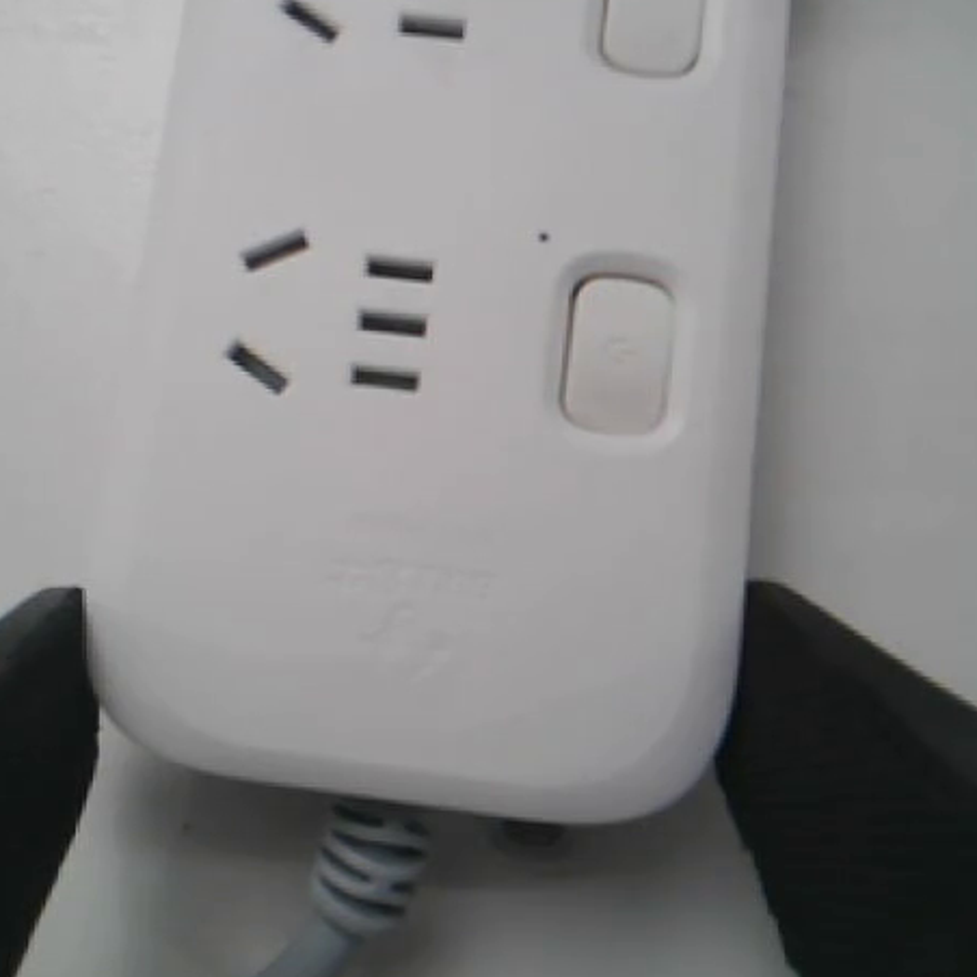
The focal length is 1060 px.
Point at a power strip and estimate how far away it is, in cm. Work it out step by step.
Pixel: (429, 513)
Opposite edges: (144, 346), (756, 393)
Apparent size = √((756 - 144)² + (393 - 346)²) = 614 px
Physical size ≈ 6.4 cm
Distance = focal length · physical size / apparent size = 1060 · 6.4 / 614 = 11.0 cm
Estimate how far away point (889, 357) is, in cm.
14.7
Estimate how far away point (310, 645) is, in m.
0.104
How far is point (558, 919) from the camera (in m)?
0.135
